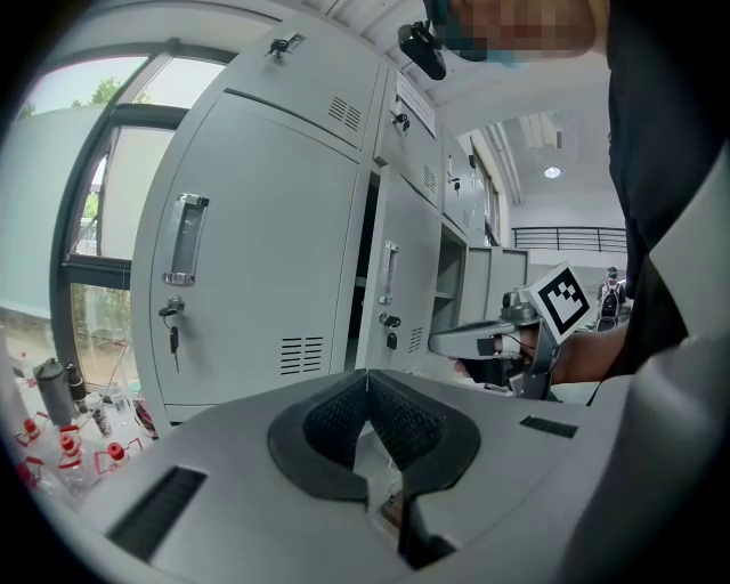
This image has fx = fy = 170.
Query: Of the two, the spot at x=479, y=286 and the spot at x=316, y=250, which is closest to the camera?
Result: the spot at x=316, y=250
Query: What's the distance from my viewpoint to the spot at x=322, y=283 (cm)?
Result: 26.7 centimeters
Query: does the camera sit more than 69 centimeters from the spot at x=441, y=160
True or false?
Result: false
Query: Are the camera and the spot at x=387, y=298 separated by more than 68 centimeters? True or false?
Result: false
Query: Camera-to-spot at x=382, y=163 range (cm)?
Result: 29.7 centimeters
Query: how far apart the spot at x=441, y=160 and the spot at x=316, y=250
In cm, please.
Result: 47.8 centimeters
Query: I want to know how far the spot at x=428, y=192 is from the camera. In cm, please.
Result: 39.2 centimeters
